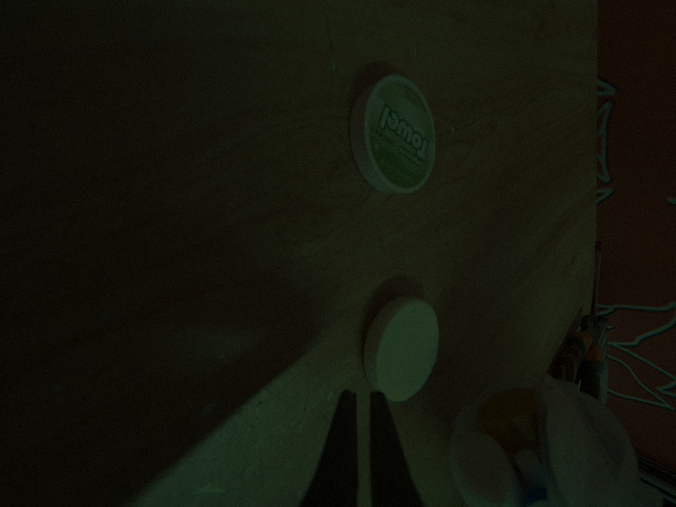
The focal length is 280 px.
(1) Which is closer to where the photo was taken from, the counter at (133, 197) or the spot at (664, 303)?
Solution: counter at (133, 197)
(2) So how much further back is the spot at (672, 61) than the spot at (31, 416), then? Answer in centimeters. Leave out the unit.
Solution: 22.4
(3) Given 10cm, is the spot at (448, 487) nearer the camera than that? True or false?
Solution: False.
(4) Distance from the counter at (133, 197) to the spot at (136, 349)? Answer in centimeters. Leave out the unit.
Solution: 3.8
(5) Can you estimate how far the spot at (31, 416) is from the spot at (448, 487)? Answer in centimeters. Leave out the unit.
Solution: 21.5
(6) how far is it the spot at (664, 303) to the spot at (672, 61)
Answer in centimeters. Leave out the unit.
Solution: 32.2
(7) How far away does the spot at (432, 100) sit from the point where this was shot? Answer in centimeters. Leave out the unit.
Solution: 14.2
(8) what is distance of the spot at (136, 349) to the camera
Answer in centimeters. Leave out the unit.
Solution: 8.4
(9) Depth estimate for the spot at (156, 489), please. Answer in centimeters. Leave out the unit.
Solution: 9.1
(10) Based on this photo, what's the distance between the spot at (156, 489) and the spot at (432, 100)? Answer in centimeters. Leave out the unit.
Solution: 17.9
